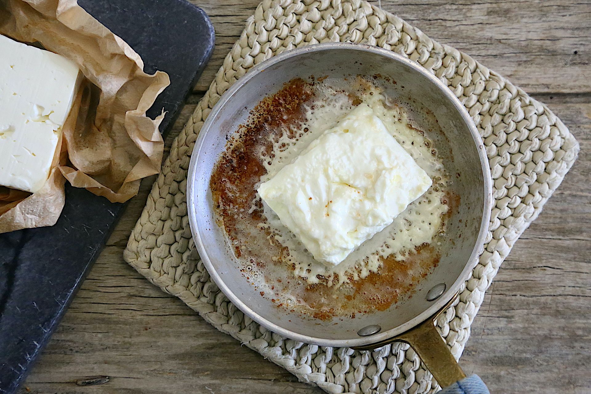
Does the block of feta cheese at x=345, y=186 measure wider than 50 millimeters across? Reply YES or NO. YES
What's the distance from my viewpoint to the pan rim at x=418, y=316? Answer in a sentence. The estimated depth of the pan rim at x=418, y=316 from the camera is 370 millimeters.
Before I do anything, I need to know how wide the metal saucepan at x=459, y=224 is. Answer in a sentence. Edge to edge, the metal saucepan at x=459, y=224 spans 206 millimeters.
